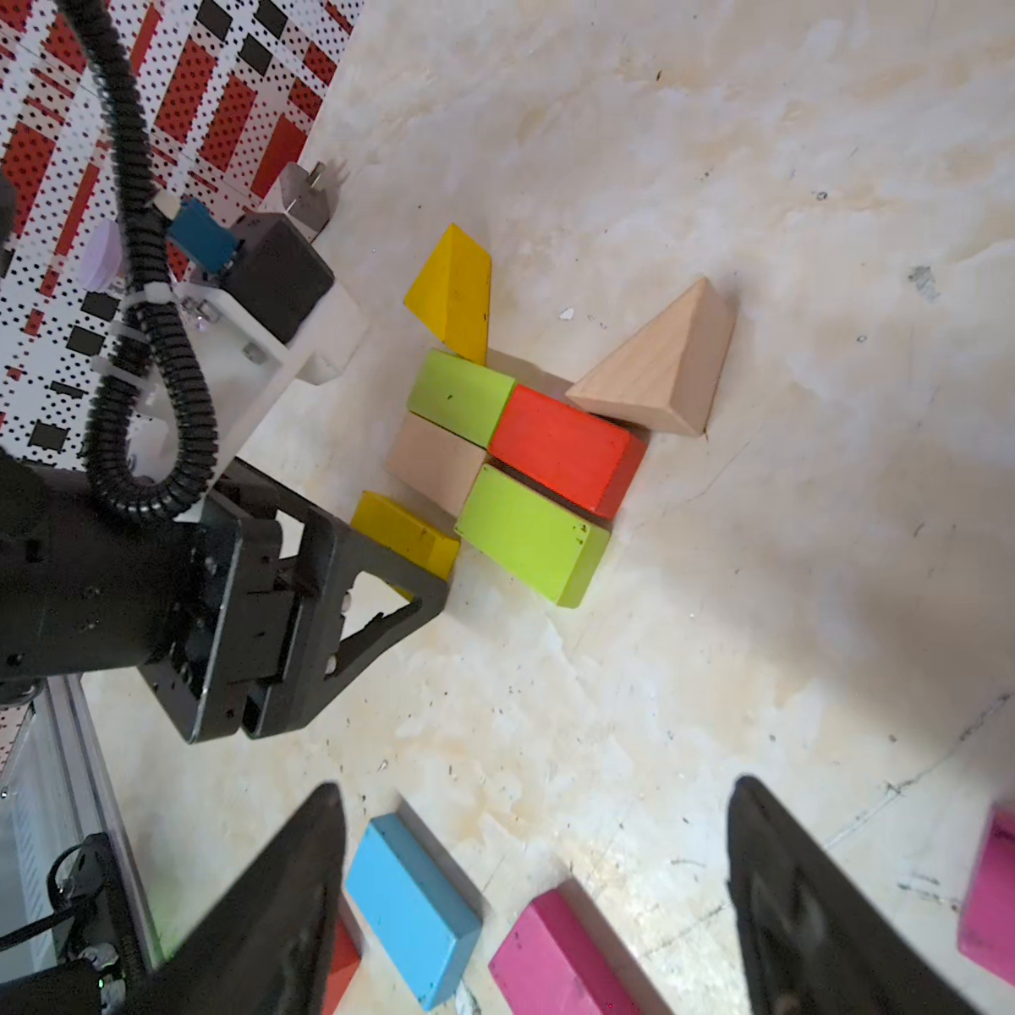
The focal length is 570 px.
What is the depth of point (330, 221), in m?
0.390
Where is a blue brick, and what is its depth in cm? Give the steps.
Position in the image: (425, 924)
Opposite edges: (374, 933), (450, 883)
Apparent size = sqrt((450 - 374)**2 + (933 - 883)**2) = 91 px
Physical size ~ 3.5 cm
Depth = focal length * physical size / apparent size = 570 * 3.5 / 91 = 21.9 cm
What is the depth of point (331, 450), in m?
0.328
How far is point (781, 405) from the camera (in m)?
0.182
